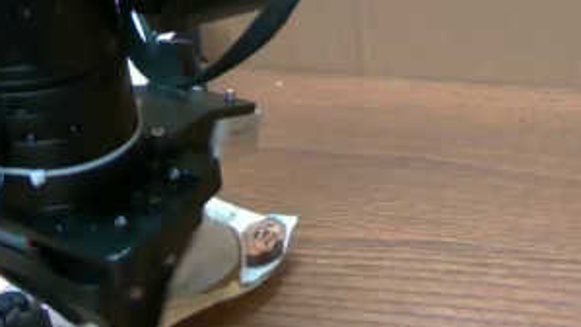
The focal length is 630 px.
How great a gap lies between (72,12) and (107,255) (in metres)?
0.085

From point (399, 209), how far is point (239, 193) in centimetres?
11.8

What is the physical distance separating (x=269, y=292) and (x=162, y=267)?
0.130 m

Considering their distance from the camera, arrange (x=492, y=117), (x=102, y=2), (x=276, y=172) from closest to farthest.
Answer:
(x=102, y=2), (x=276, y=172), (x=492, y=117)

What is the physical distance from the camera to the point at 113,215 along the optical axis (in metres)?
0.250

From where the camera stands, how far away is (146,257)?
0.804 ft

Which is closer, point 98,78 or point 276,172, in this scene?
point 98,78

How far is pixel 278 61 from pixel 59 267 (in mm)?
456

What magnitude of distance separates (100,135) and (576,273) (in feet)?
0.921

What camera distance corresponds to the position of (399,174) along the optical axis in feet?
1.562

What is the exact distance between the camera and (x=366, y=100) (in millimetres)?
593

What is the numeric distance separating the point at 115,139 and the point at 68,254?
0.044m

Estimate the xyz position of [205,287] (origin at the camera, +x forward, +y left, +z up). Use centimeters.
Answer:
(34.2, 4.3, -6.3)

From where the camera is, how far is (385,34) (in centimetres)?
61.9

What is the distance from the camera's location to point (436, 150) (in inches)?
19.81

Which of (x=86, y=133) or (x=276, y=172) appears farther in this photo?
(x=276, y=172)

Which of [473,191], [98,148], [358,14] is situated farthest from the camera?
[358,14]

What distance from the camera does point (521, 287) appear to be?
361mm

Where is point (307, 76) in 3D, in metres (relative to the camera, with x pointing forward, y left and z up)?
(0.650, -0.019, 0.090)

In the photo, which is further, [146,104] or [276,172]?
[276,172]

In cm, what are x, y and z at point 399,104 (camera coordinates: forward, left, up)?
(57.9, -10.2, 5.5)

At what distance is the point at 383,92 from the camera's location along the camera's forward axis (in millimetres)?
603

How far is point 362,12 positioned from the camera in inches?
24.23
